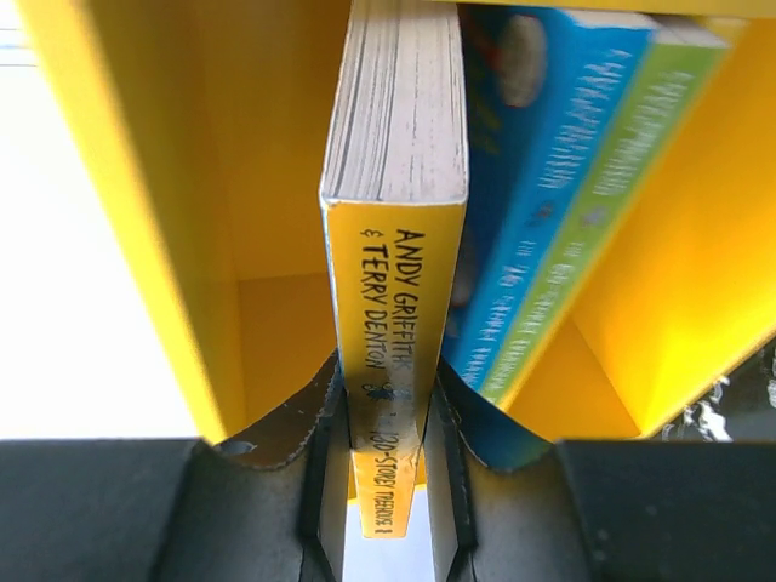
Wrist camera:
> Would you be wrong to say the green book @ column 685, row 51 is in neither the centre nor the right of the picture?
yes
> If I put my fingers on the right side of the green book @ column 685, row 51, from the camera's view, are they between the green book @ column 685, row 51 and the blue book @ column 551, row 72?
no
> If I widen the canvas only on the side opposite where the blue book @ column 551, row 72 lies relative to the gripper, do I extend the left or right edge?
left
